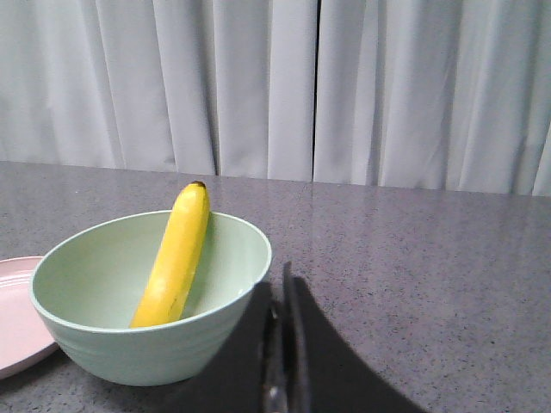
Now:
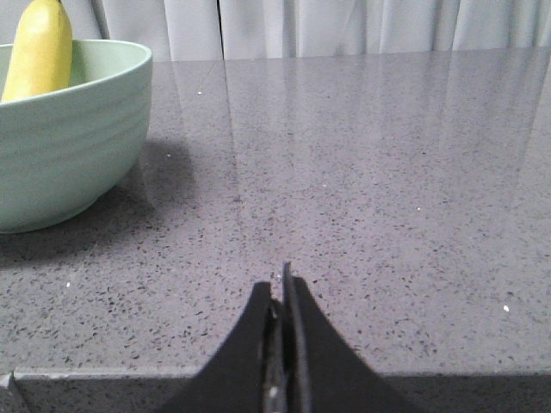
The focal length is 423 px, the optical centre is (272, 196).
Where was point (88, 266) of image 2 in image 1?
out of view
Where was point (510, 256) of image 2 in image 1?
out of view
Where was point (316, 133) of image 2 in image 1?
[393, 297]
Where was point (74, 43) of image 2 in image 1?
[209, 215]
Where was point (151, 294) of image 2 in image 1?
out of view
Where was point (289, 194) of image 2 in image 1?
hidden
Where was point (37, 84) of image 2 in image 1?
[182, 254]
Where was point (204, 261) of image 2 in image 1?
out of view
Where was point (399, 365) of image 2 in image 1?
out of view
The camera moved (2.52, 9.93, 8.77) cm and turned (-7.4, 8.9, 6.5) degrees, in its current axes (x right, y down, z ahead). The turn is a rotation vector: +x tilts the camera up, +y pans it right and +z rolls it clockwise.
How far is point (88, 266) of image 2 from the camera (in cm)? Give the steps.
Same point in image 1: out of view, so can't triangulate
Estimated depth: about 24.7 cm
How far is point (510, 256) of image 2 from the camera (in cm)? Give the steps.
Same point in image 1: out of view, so can't triangulate
Estimated depth: about 23.9 cm
